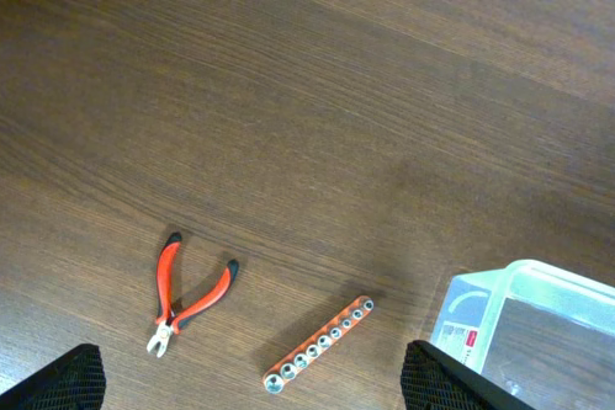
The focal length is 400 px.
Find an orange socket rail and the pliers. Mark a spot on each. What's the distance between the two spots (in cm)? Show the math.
Orange socket rail: at (327, 336), depth ≈ 36.1 cm
Pliers: at (171, 324), depth ≈ 35.8 cm
Offset in the image plane ≈ 14.0 cm
Depth offset = 36.1 - 35.8 = 0.3 cm
Distance = √(offset in the image plane² + depth offset²) = √(14.0² + 0.3²) = 14.0 cm
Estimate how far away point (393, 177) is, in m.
0.389
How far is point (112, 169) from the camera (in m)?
0.385
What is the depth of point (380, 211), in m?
0.384
